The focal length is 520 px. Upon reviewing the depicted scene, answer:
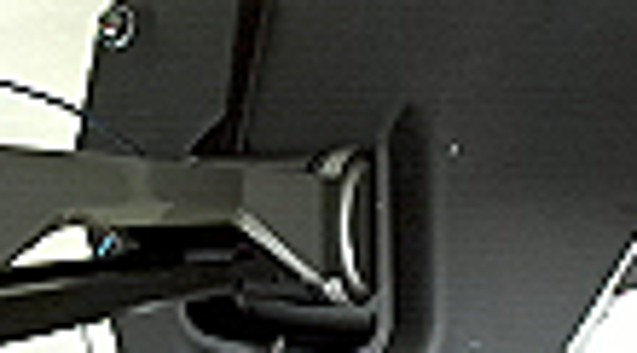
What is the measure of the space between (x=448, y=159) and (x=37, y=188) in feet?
0.98

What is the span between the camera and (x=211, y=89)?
0.57 meters

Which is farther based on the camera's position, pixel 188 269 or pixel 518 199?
pixel 518 199

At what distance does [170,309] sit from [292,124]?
8.83 inches

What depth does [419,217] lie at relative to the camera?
0.42 m

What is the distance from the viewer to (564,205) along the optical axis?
0.38 metres

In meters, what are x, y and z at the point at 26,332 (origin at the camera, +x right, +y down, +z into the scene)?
(-0.122, 0.065, 0.236)

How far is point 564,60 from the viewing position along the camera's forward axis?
0.40m

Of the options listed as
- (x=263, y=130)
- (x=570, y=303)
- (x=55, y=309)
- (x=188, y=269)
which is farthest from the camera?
(x=263, y=130)

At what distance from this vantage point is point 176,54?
1.980 ft

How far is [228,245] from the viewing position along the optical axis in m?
0.35

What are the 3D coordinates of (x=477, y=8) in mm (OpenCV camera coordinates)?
(137, -145, 433)

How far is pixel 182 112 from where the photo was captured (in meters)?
0.58

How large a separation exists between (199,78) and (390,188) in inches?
10.96

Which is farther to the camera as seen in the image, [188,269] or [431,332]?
[431,332]

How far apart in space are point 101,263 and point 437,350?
24.9 centimetres

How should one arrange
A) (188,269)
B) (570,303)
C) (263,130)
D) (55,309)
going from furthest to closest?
(263,130), (570,303), (188,269), (55,309)

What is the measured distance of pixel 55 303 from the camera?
24.6 centimetres

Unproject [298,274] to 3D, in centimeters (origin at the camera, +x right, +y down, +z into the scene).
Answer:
(-1.3, 6.6, 36.0)

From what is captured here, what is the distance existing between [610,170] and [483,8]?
6.69 inches

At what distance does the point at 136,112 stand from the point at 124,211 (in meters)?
0.39

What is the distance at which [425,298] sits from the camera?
1.349 feet

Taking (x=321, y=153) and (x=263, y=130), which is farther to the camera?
(x=263, y=130)
